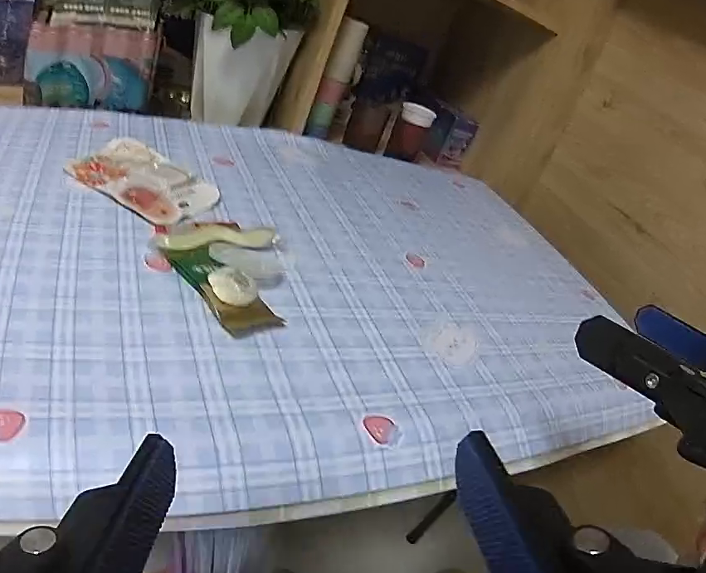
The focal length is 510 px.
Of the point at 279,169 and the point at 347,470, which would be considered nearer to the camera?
the point at 347,470

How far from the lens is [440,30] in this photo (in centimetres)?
109.0

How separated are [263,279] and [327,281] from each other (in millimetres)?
67

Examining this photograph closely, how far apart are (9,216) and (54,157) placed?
13.8 cm

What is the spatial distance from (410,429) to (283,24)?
598mm

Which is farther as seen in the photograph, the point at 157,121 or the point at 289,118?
the point at 289,118

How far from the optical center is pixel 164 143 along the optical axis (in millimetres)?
619

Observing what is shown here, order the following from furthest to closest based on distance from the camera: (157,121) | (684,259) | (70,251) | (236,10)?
(684,259) > (157,121) > (236,10) > (70,251)

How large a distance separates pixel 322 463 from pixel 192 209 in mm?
302

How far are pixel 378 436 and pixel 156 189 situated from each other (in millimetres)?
337

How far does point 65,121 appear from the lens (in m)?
0.581

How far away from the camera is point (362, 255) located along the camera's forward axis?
55.7 centimetres

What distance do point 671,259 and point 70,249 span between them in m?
0.861

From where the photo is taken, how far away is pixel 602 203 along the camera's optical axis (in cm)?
88.0

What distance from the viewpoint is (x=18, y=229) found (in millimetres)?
382

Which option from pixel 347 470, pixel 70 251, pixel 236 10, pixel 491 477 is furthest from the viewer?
pixel 236 10

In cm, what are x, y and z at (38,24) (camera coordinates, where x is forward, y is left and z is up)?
(54.3, 42.7, 37.3)

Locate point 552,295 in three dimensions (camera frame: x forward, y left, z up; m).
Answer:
(0.674, -0.279, -0.011)

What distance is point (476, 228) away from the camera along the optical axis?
0.762 metres

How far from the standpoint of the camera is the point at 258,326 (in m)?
0.400

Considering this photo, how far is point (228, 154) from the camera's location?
0.654 meters

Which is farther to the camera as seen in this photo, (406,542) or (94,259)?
(406,542)

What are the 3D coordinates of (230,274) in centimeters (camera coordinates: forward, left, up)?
(39.8, 9.7, 1.0)
